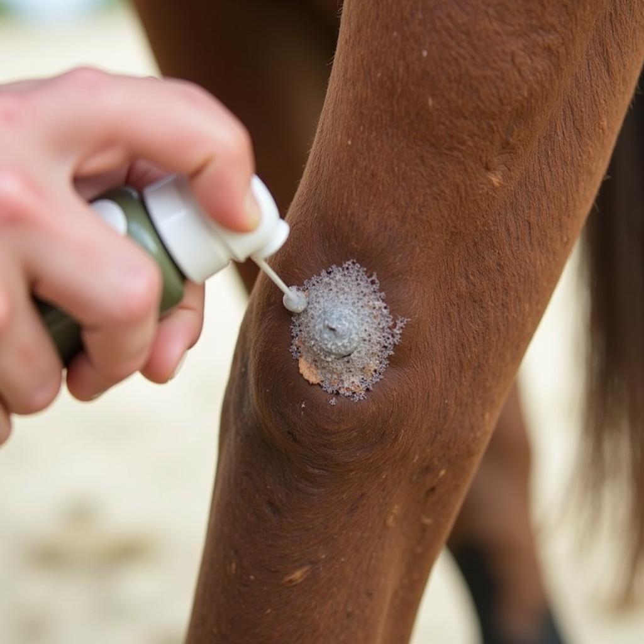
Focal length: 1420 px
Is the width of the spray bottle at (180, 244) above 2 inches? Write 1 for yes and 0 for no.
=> 0
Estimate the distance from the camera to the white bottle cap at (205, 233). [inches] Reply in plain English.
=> 17 inches.
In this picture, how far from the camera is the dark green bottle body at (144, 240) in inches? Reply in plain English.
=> Approximately 17 inches.
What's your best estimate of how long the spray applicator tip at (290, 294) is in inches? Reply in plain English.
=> Approximately 1 inch.
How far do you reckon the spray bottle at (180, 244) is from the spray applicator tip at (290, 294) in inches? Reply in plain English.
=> Around 3 inches.
